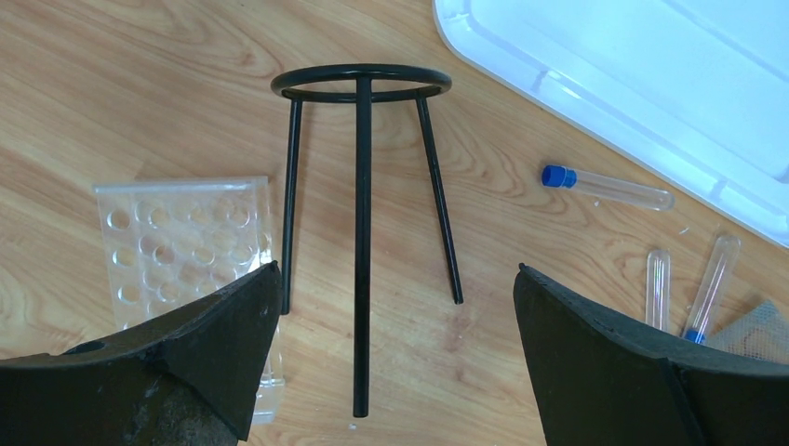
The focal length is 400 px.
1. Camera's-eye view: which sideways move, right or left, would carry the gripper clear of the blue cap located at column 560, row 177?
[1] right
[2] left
[2] left
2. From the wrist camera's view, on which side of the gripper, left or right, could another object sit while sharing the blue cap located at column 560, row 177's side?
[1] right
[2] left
[1] right
